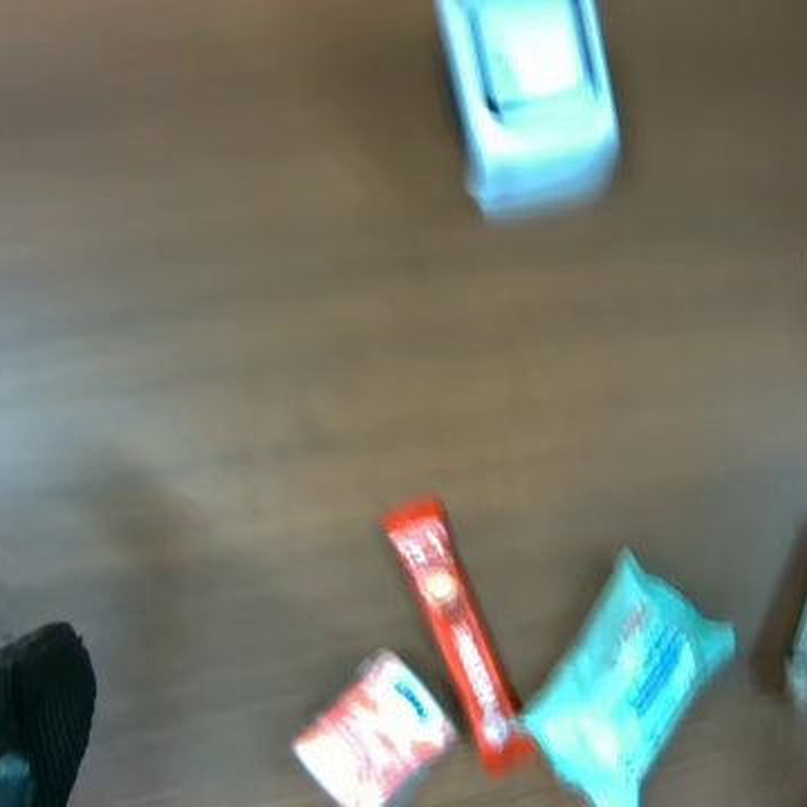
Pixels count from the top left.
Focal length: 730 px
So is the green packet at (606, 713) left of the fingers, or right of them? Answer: right
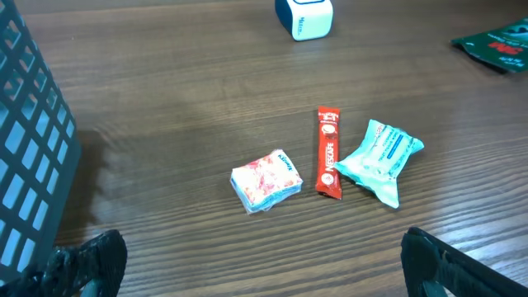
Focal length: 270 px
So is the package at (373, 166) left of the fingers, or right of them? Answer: right
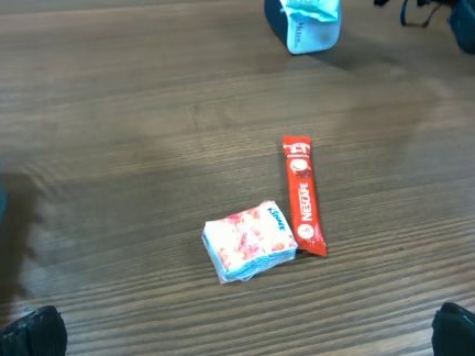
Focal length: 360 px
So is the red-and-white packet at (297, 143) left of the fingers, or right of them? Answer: right
